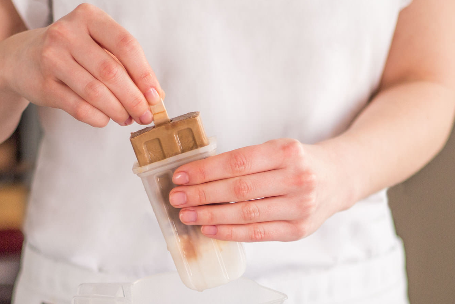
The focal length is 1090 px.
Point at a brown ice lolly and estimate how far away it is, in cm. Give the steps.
Position in the image: (168, 136)
Opposite edges: (132, 147), (202, 124)
Apparent size = √((202 - 132)² + (147 - 124)²) = 74 px
True size ≈ 5.6 cm
Distance from the camera = focal length · true size / apparent size = 1090 · 5.6 / 74 = 82.5 cm
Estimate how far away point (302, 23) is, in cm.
109.9
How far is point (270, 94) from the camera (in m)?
1.11
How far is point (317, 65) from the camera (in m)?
1.11
